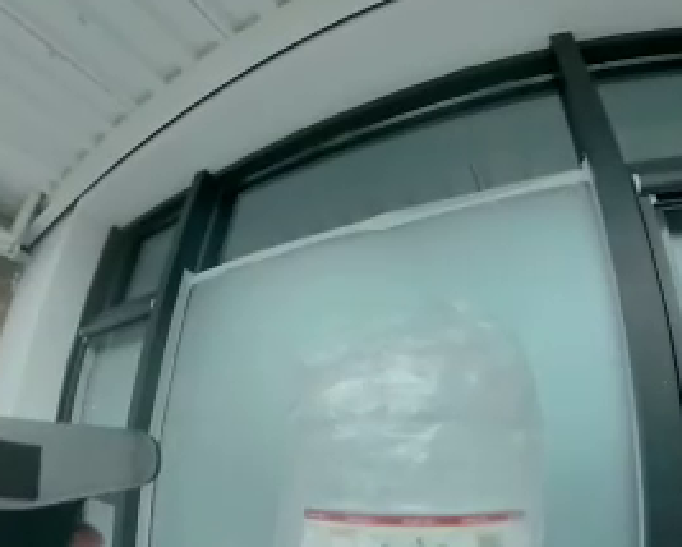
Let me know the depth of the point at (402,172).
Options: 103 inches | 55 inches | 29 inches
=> 55 inches
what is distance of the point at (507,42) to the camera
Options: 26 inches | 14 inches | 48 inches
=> 48 inches
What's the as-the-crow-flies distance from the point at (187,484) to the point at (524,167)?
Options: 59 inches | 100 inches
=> 59 inches
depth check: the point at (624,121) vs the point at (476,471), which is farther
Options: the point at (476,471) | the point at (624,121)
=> the point at (624,121)
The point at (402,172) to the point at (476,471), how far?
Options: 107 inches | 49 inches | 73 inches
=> 49 inches
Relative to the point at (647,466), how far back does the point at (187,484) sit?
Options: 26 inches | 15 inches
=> 26 inches
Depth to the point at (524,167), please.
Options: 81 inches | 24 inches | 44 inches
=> 44 inches
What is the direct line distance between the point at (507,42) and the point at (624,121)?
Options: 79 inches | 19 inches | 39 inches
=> 19 inches
